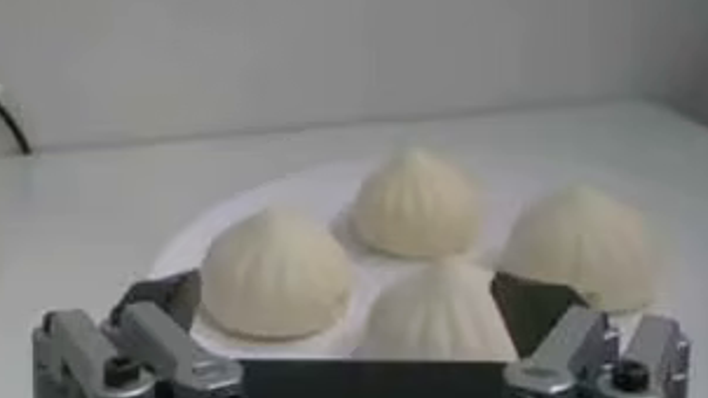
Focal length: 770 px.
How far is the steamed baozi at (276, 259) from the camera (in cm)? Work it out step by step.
True span: about 6.1 cm
Opposite edges: (276, 209), (276, 338)
Span in pixels = 338 - 209 = 129 px
Depth = focal length * true span / span in pixels = 770 * 6.1 / 129 = 36.4 cm
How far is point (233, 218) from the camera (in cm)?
47.3
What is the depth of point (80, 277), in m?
0.474
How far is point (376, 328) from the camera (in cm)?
32.6
